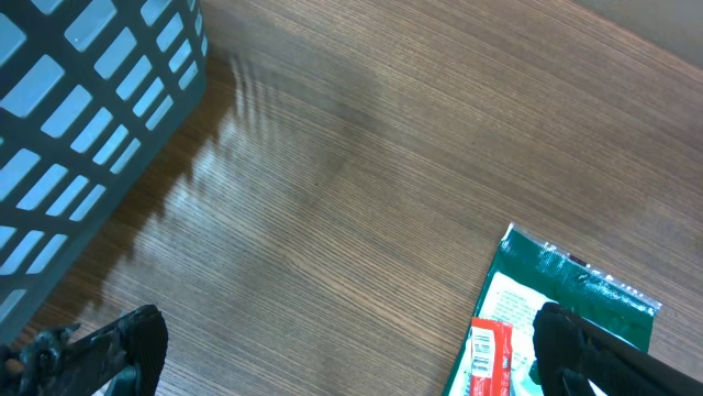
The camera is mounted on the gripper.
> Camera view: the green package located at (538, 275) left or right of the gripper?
right
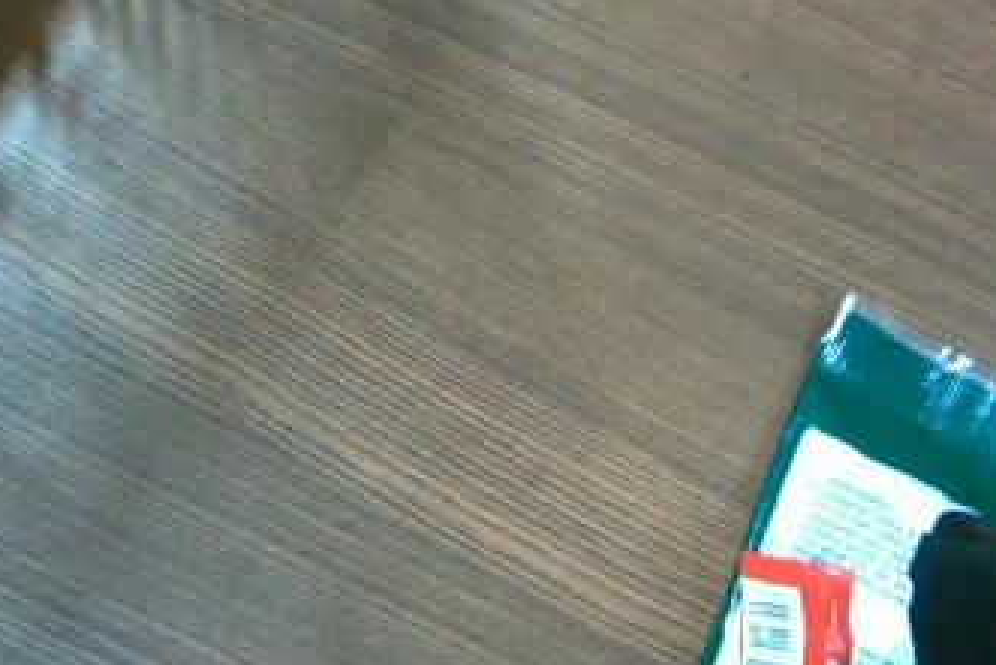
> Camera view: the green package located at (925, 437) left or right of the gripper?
right
